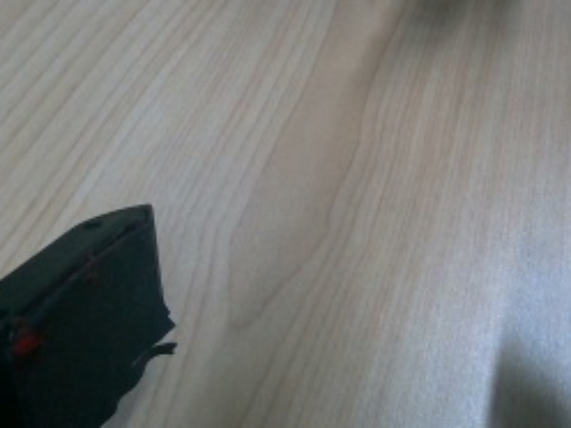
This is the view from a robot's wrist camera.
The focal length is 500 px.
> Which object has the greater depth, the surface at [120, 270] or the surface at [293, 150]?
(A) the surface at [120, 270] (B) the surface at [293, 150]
(B) the surface at [293, 150]
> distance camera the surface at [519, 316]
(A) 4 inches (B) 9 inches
(A) 4 inches
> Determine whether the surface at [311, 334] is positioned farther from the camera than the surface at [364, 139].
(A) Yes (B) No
(B) No
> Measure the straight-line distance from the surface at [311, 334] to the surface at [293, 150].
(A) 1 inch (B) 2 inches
(B) 2 inches
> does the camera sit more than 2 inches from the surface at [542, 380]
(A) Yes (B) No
(A) Yes
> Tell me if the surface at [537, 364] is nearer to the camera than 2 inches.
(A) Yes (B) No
(B) No
